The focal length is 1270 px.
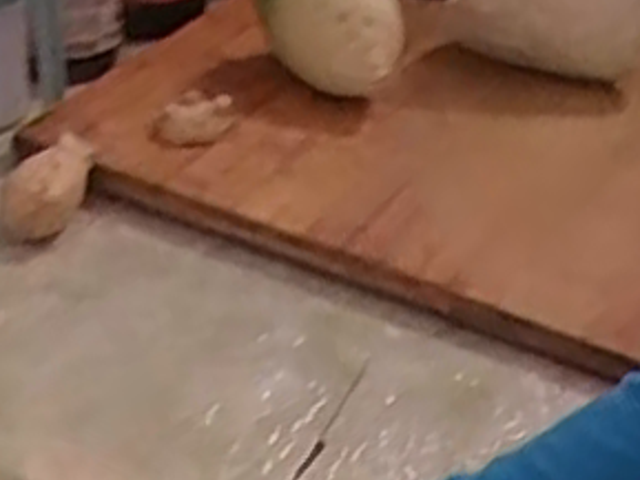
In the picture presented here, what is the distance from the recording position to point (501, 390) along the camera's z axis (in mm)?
599

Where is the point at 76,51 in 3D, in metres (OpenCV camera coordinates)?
(-0.154, -0.119, 0.802)

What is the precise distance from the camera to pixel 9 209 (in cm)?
65.8

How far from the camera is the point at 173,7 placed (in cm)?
89.0

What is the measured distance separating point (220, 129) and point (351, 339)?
6.90 inches

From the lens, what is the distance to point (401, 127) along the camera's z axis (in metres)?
0.779

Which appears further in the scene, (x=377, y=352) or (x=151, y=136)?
(x=151, y=136)

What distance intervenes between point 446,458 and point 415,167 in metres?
0.221

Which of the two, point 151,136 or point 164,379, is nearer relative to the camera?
point 164,379

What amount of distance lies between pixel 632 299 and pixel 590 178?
0.455 feet

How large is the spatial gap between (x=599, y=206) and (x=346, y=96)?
0.172 m

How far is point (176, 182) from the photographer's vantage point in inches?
27.58

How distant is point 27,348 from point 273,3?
12.46 inches

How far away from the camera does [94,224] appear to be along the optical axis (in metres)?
0.680

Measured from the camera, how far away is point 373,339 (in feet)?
2.043

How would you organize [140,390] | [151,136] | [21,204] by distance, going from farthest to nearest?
1. [151,136]
2. [21,204]
3. [140,390]

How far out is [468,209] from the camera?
683 mm

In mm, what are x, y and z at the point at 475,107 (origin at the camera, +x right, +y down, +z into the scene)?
(96, -82, 808)

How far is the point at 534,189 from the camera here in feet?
2.384

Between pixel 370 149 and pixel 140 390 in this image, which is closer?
pixel 140 390

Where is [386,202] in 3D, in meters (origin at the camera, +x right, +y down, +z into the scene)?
(0.036, -0.020, 0.697)

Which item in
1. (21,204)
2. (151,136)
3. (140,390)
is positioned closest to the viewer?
(140,390)

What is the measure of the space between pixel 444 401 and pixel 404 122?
0.823 ft
